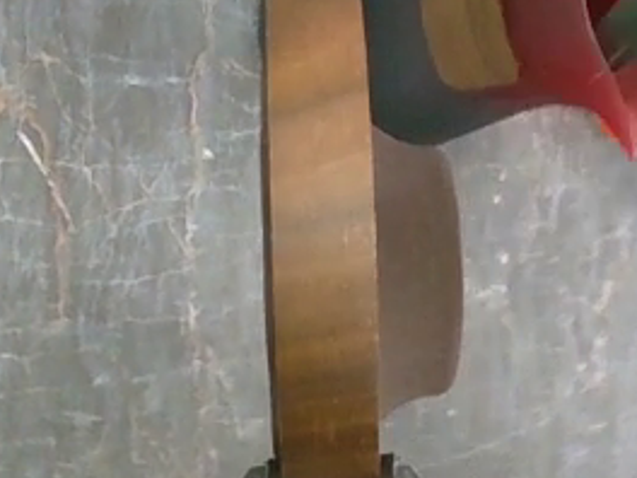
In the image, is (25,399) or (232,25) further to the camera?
(232,25)

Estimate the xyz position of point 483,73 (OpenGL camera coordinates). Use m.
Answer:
(0.049, 0.048, -0.317)

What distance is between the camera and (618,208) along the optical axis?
1.691 feet

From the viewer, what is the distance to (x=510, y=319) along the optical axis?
464 millimetres

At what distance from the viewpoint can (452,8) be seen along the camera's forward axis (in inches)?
12.34

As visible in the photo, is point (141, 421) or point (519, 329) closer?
point (141, 421)

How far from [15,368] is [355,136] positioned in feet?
0.732

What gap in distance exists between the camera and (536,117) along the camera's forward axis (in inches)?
18.68

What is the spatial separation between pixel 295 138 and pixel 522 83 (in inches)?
7.84

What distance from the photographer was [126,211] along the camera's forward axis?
0.343 meters

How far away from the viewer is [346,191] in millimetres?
122

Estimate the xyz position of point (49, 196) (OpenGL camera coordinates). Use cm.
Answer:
(-8.2, 1.2, -32.6)

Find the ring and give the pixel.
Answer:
(324, 220)

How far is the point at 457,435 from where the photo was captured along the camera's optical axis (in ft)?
1.453

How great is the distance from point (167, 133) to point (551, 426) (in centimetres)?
24.0

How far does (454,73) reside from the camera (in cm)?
32.4

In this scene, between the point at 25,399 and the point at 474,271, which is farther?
the point at 474,271

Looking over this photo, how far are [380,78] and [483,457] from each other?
192 millimetres
